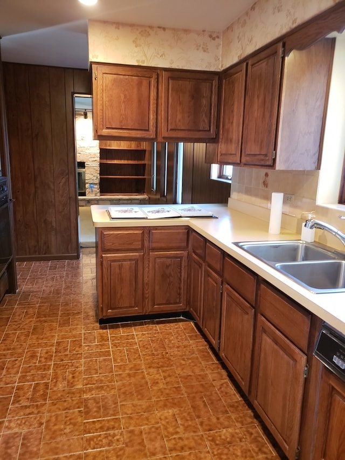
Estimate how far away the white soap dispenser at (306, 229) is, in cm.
218.2
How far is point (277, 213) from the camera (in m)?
2.43
